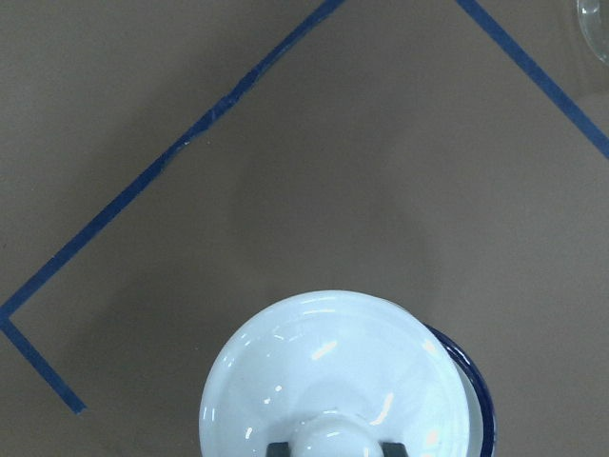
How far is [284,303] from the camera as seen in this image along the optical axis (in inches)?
6.87

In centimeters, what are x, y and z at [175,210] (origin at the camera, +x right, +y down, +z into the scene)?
(-9.0, -1.4, 30.9)

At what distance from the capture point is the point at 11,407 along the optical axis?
317 millimetres

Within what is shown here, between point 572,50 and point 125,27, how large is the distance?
30.6cm

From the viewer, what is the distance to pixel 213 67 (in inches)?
12.07

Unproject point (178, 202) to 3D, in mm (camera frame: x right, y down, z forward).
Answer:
(-88, -20, 309)

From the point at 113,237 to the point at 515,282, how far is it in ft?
0.913

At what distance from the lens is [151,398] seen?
0.312 metres

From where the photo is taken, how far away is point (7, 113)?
12.38 inches

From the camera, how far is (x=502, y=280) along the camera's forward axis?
11.76 inches

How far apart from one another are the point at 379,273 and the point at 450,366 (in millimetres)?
131

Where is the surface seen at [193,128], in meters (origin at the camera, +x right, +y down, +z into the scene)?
(-0.077, -0.072, 0.308)

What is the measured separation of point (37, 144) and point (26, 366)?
0.159 meters

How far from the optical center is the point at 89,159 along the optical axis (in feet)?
1.023

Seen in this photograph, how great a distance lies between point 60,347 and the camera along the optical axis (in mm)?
315

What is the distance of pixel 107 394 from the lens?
313 millimetres

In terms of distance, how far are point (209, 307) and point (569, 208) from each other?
25.3 cm

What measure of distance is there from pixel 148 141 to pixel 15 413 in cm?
21.8
